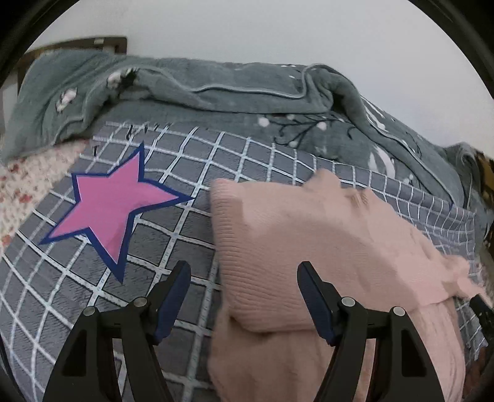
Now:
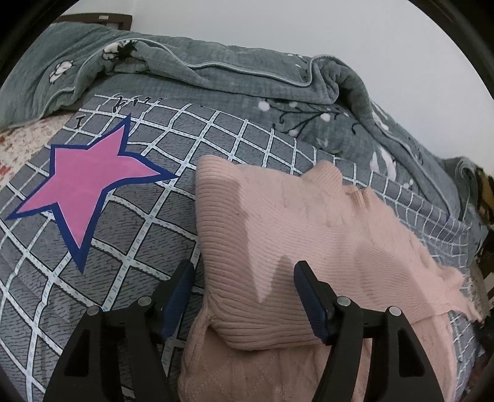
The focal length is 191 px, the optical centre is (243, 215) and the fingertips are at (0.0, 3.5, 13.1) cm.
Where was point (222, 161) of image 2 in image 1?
[229, 183]
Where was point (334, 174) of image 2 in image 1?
[333, 180]
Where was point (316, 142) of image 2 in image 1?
[315, 150]
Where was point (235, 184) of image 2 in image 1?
[242, 201]
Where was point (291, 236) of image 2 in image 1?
[295, 241]
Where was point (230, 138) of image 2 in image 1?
[235, 157]
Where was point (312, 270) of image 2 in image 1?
[316, 271]
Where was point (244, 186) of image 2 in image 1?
[250, 202]
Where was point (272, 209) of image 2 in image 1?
[277, 219]
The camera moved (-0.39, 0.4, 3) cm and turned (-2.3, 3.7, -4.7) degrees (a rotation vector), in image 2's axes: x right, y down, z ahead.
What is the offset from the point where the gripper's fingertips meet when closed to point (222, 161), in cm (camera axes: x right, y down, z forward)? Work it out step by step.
Match in image 1: (229, 183)
Lens distortion: too large to triangulate
Estimated depth ≈ 14.9 cm
Right of the camera = (x - centre x) * depth / focal length = (222 - 243) * 14.9 / 191 = -1.6 cm
Down from the camera = (y - centre y) * depth / focal length = (161 - 215) * 14.9 / 191 = -4.2 cm
Offset = (right, down, depth) - fingertips = (-1.6, -4.2, 14.9) - (0.0, 3.5, 13.1) = (-1.6, -7.7, 1.8) cm
Between the fingers? no
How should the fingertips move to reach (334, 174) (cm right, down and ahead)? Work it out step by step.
Match in image 1: (333, 180)
Lens distortion: too large to triangulate
Estimated depth ≈ 23.3 cm
Right of the camera ≈ 12.3 cm
Down from the camera ≈ -5.4 cm
Offset = (right, down, depth) - fingertips = (12.3, -5.4, 23.3) - (0.0, 3.5, 13.1) = (12.3, -8.9, 10.2) cm
Between the fingers? no
